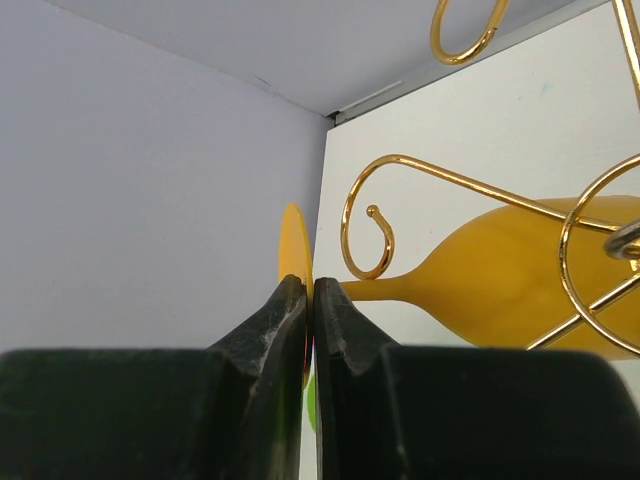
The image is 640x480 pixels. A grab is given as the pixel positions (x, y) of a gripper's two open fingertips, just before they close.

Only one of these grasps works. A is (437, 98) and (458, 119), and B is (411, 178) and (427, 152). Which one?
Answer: B

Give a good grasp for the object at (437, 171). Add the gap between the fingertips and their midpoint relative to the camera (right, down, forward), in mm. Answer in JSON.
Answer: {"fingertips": [[402, 150], [409, 176]], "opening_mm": 50, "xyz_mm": [138, -116, 615]}

